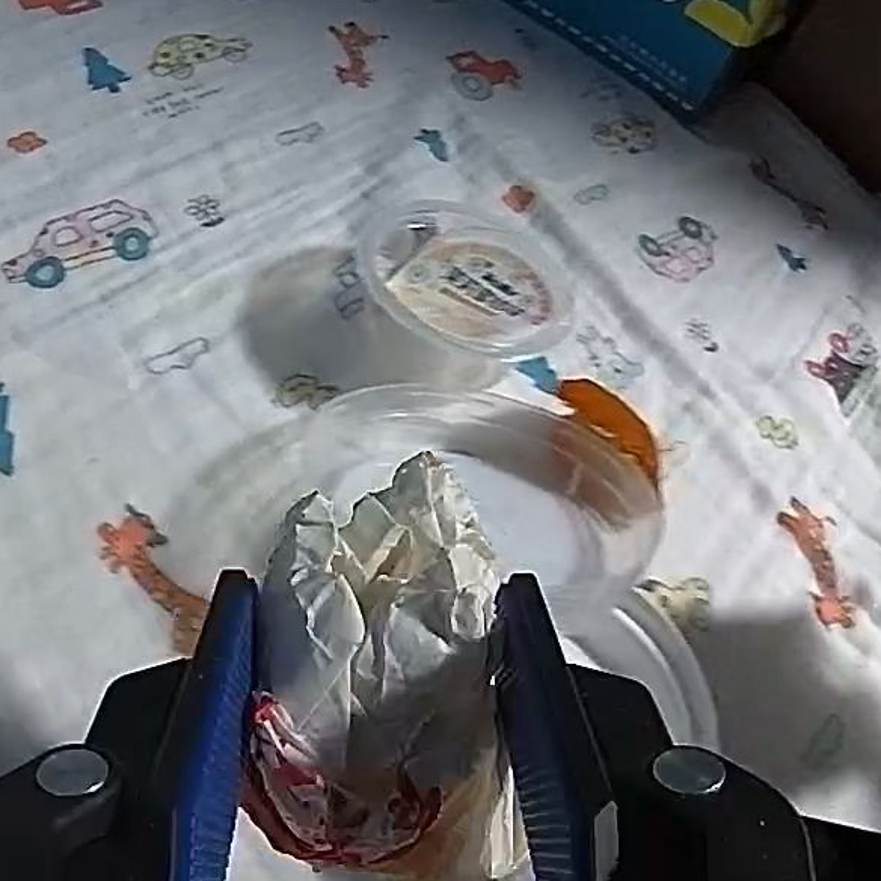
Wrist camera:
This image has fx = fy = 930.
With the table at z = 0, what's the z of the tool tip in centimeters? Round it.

approximately 9 cm

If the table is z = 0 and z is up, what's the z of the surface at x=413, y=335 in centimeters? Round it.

approximately 3 cm

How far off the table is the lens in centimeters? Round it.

approximately 21 cm

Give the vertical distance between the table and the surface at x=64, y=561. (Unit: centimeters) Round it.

approximately 0 cm

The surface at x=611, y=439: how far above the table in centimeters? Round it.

approximately 3 cm

